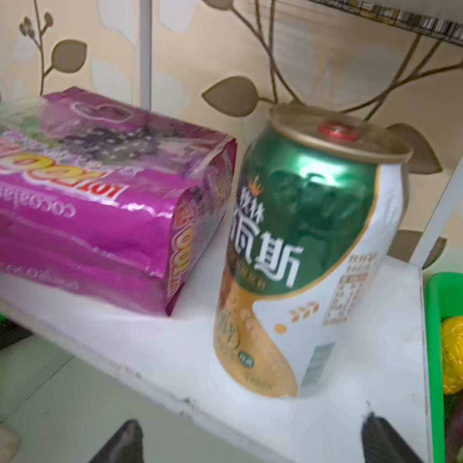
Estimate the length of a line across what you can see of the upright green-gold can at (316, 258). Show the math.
Real size ~ 5.7 cm
Edges: (229, 233), (374, 276)
Size in the image = sqrt((374 - 229)**2 + (276 - 233)**2) = 151 px
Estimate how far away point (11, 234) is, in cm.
15.0
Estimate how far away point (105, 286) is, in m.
0.165
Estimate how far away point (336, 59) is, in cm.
40.2
